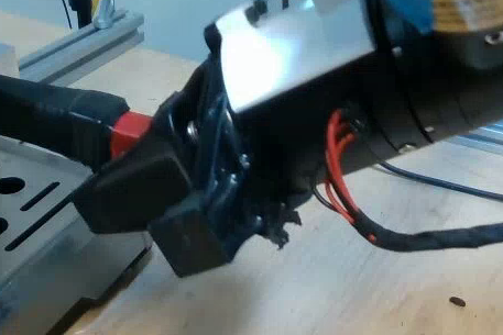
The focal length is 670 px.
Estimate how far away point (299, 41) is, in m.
0.221
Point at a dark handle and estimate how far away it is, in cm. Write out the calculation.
Position in the image: (70, 122)
Opposite edges: (24, 141), (42, 83)
Apparent span = √((42 - 24)² + (141 - 83)²) = 61 px
Actual span ≈ 2.4 cm
Distance from the camera = focal length · actual span / apparent span = 670 · 2.4 / 61 = 26.4 cm
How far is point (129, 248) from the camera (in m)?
0.402
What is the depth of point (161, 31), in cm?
123.6
